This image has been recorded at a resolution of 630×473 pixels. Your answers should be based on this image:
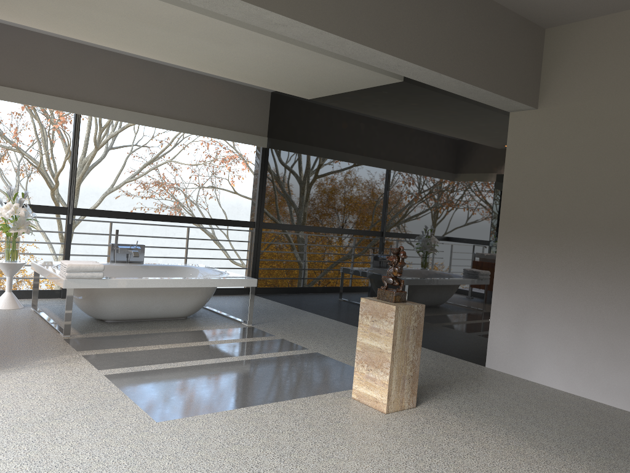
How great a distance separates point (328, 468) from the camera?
2.65 metres

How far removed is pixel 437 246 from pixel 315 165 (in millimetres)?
2252

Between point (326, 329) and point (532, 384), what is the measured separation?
2.27 meters

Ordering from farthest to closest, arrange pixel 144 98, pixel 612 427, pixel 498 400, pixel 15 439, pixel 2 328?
pixel 144 98 > pixel 2 328 > pixel 498 400 > pixel 612 427 > pixel 15 439

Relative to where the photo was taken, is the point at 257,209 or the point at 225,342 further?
the point at 257,209

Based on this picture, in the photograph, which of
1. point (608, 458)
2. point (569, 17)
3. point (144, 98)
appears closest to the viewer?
point (608, 458)

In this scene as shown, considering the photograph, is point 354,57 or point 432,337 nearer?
point 354,57

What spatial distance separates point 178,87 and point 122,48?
4.88 feet

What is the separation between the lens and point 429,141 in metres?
5.62

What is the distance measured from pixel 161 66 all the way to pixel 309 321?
3735 mm

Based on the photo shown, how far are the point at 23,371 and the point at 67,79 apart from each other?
152 inches

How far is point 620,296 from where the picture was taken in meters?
4.10

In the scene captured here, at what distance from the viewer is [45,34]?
20.1 feet

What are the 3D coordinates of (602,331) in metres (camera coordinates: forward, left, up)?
(4.19, -2.20, -0.77)

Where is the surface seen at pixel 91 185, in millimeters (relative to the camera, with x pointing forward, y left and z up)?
(8000, 3280, 664)

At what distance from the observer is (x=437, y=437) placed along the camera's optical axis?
3.18m

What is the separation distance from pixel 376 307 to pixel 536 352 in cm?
183

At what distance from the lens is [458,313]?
206 inches

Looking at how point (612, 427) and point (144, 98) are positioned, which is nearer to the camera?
point (612, 427)

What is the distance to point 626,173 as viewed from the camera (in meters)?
4.11

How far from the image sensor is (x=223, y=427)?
10.0ft

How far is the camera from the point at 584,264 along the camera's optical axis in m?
4.31

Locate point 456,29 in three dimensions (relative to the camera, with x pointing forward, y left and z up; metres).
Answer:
(3.96, -1.03, 1.46)
